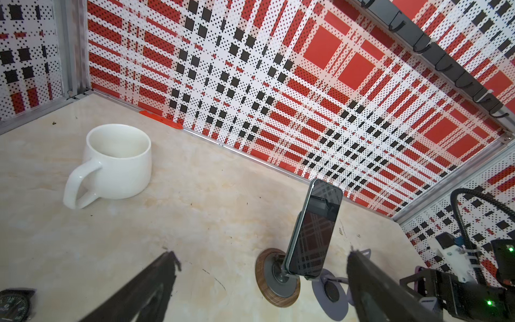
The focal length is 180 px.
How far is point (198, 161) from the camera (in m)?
0.46
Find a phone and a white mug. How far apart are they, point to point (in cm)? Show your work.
Phone: pixel (304, 258), depth ≈ 28.7 cm
White mug: pixel (117, 159), depth ≈ 25.5 cm
Difference in the image plane ≈ 31.1 cm
Depth difference = 28.7 − 25.5 = 3.2 cm
Total distance = √(difference in the image plane² + depth difference²) = √(31.1² + 3.2²) = 31.3 cm
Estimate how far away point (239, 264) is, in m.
0.32
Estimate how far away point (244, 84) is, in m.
0.51
